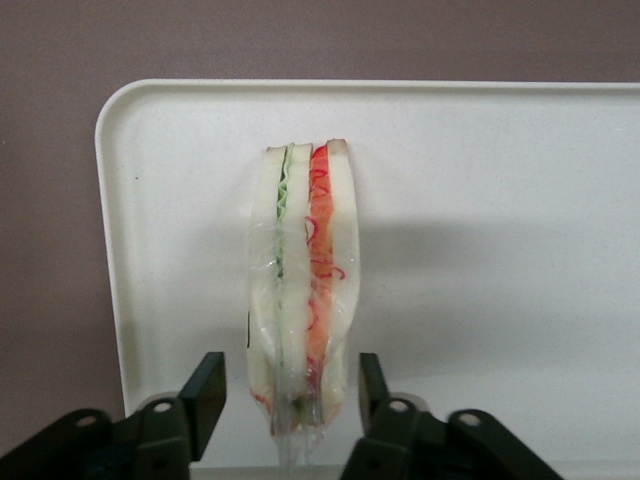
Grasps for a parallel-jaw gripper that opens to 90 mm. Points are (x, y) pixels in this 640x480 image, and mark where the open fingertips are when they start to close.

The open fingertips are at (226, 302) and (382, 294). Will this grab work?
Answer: Yes

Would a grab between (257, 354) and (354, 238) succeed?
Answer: No

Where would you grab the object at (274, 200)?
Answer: [[227, 285], [381, 282]]

